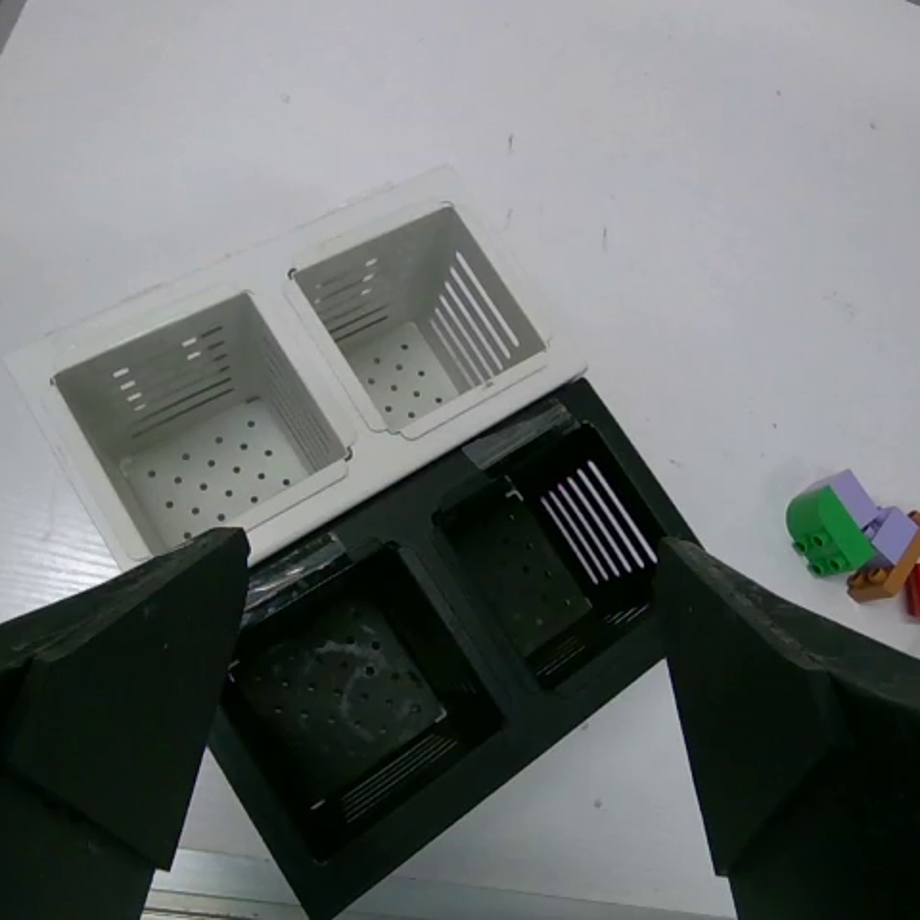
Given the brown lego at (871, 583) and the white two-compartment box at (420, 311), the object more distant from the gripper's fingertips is the brown lego.
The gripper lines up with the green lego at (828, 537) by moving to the right.
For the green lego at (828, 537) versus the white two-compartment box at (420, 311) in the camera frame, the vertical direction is down.
